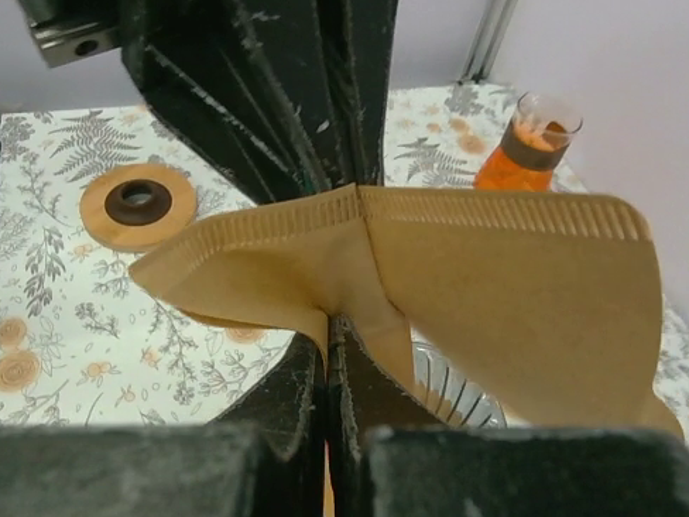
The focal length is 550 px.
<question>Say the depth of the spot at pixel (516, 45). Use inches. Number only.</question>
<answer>32.4</answer>
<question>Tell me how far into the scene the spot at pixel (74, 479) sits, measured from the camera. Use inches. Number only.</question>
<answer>1.2</answer>
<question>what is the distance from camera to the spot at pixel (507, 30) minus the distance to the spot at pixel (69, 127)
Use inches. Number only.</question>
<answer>6.8</answer>
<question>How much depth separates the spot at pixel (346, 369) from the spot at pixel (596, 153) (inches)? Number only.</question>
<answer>23.9</answer>
